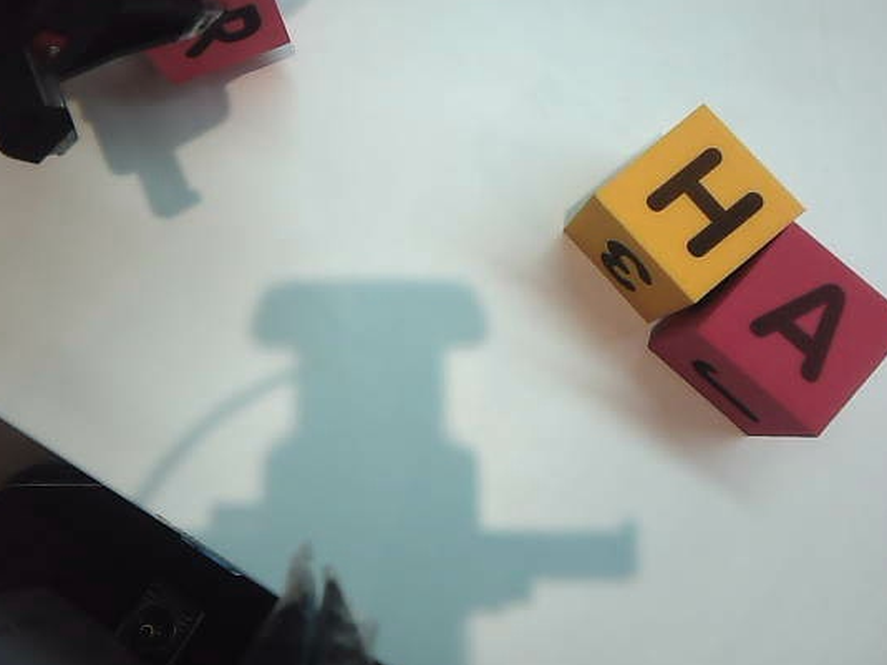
[request] Forward distance along the tool axis, fingertips to the block seen at (785, 342)? Tell me briefly.
[reply] About 144 mm.
[request] For alignment with the block seen at (785, 342), would you move the gripper left or right? Tell me briefly.
[reply] Easy: right.
